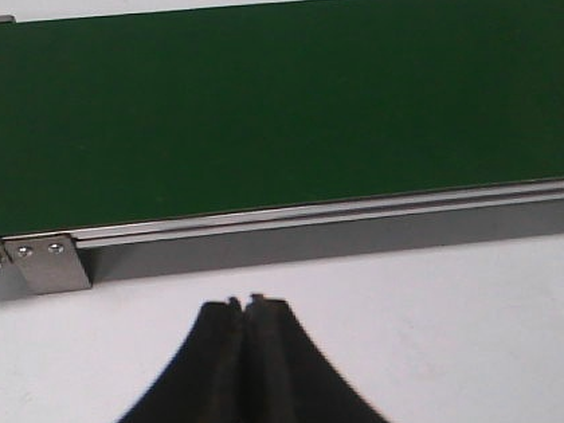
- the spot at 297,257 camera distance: 41.5 cm
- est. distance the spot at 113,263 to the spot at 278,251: 10.3 cm
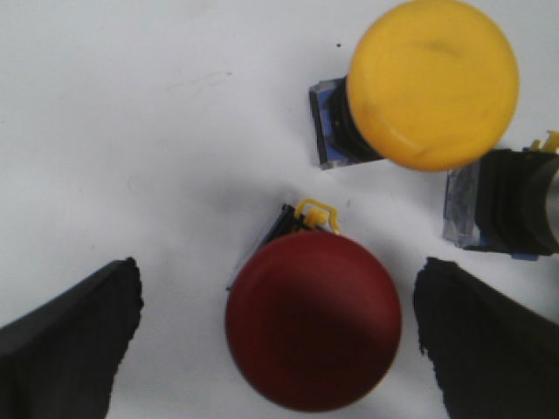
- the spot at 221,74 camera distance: 16.6 cm
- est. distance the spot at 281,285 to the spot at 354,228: 8.3 cm
